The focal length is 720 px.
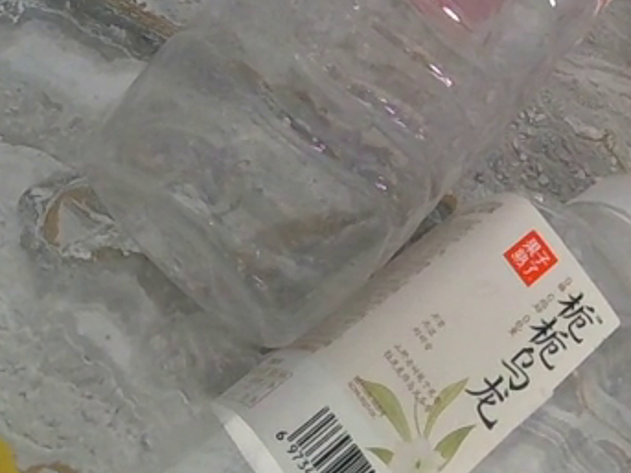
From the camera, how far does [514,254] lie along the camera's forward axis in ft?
0.519

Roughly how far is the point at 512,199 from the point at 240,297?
0.071 metres

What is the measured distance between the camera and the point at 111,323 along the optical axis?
0.580 feet

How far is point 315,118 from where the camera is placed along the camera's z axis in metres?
0.132

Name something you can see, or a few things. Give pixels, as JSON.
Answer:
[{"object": "clear white-labelled bottle", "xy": [447, 381]}]

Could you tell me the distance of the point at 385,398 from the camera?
14.3 cm

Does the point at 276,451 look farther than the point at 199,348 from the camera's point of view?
No

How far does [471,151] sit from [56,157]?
99 millimetres

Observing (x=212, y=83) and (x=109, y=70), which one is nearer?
(x=212, y=83)

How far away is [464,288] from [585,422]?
8.7 cm

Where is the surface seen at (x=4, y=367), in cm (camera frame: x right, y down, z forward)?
(-7.0, 2.9, 16.9)

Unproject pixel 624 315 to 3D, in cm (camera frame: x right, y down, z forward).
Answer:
(7.6, 1.9, 17.3)

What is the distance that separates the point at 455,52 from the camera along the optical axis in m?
0.142

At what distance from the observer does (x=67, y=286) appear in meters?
0.175

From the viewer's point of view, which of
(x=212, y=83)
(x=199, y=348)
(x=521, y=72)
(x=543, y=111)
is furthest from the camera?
(x=543, y=111)

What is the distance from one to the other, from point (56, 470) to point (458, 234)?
0.347 ft

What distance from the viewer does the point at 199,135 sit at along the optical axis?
0.131m

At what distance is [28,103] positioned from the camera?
17.7cm
